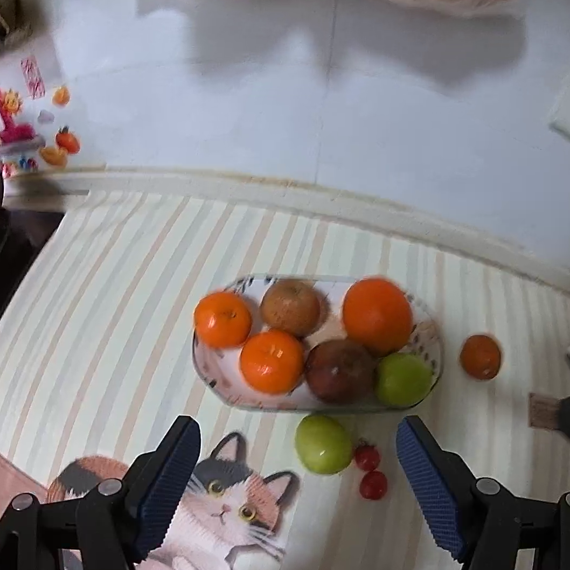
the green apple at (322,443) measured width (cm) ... 5
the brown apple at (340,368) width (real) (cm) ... 7
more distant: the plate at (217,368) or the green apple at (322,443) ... plate
